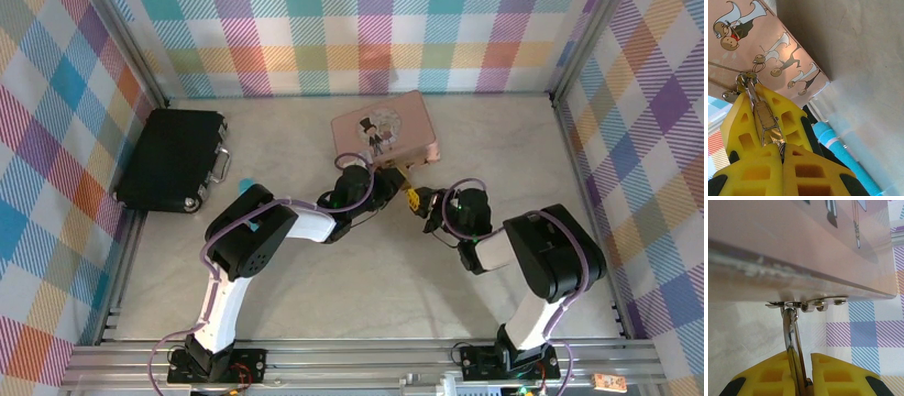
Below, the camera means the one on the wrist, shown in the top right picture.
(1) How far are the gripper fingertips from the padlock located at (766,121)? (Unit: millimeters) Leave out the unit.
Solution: 24
